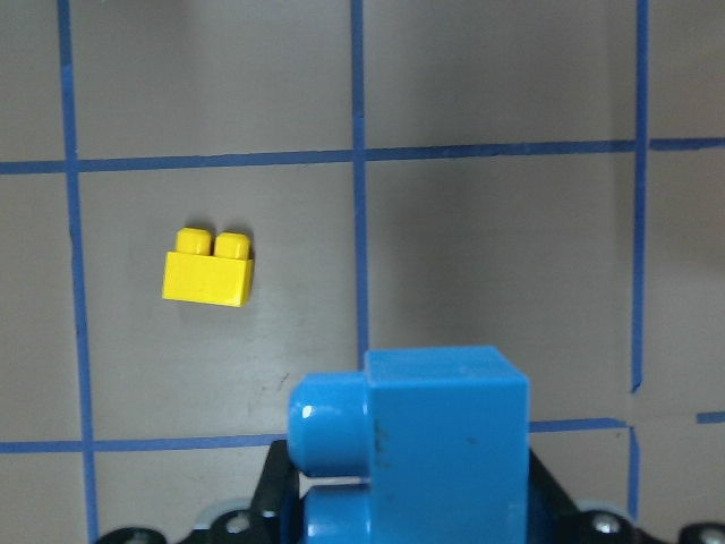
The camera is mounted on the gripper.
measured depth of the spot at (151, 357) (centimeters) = 46
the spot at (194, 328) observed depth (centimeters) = 46
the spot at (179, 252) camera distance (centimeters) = 44
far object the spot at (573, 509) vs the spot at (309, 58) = spot at (309, 58)
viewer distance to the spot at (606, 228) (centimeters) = 46
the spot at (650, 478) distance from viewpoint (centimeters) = 48
